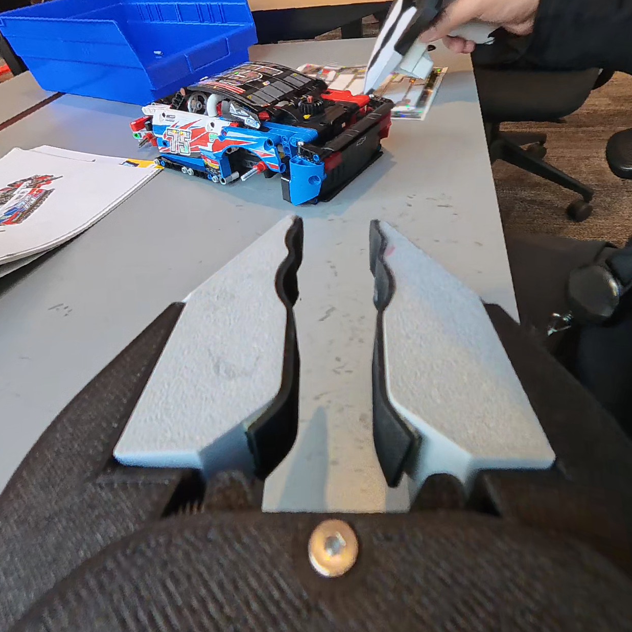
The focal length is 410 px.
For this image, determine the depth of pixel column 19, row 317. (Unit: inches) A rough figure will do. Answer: Looks like 11 inches.
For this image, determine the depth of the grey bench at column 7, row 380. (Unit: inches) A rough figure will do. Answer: Looks like 10 inches.
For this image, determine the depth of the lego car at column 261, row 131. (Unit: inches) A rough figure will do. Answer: Looks like 12 inches.
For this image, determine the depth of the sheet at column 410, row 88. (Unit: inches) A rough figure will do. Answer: Looks like 18 inches.
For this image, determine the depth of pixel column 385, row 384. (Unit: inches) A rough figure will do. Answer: Looks like 3 inches.
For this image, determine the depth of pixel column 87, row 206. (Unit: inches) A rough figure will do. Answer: Looks like 14 inches.
